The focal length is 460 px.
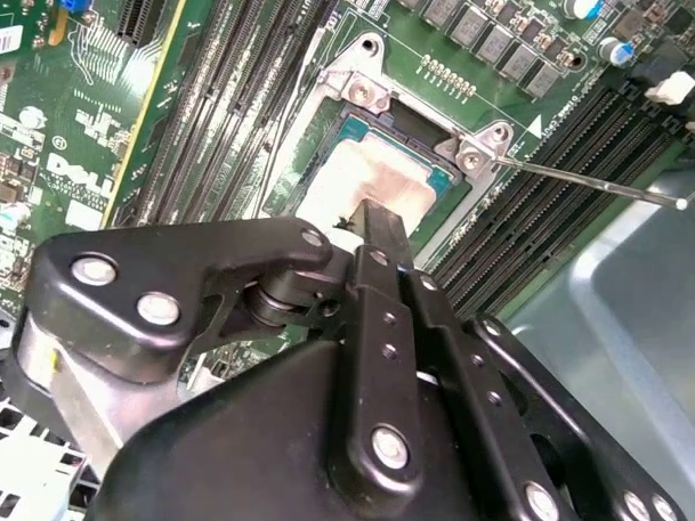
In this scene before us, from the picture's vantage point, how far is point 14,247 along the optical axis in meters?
0.193

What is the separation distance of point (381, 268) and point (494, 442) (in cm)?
5.5

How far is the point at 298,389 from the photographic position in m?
0.073

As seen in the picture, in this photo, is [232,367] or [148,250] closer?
[148,250]

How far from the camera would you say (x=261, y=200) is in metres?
0.178

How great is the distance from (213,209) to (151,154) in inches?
1.23

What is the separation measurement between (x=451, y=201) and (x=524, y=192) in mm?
27

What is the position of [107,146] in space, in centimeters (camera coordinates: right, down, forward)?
(-9.0, -4.3, 16.8)

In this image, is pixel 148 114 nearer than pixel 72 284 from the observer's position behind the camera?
No

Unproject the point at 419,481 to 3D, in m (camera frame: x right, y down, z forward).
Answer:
(0.010, 0.030, 0.060)

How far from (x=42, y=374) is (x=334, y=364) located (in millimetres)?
47

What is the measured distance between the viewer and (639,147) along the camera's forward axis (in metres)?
0.164

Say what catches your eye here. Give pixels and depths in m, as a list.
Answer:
- thin metal lever rod [592, 184]: 0.121 m

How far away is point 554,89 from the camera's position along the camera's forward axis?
155mm

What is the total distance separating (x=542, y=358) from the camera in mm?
186

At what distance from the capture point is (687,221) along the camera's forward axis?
0.528ft

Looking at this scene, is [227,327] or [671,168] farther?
[671,168]

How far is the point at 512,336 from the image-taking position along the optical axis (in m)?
0.121
